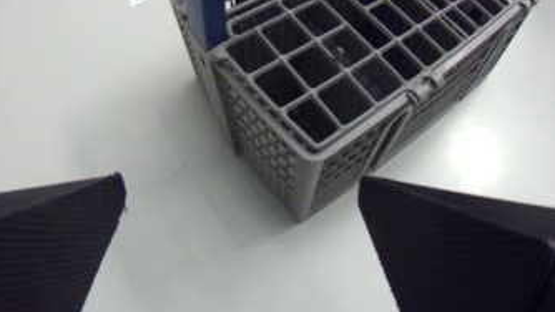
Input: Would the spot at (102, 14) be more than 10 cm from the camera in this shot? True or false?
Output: true
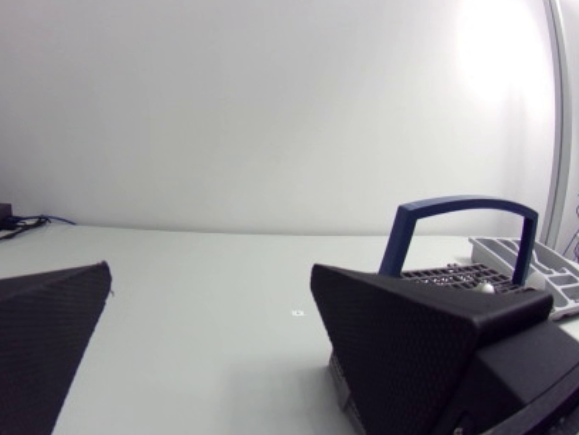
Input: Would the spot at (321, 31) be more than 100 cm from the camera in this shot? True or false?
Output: false
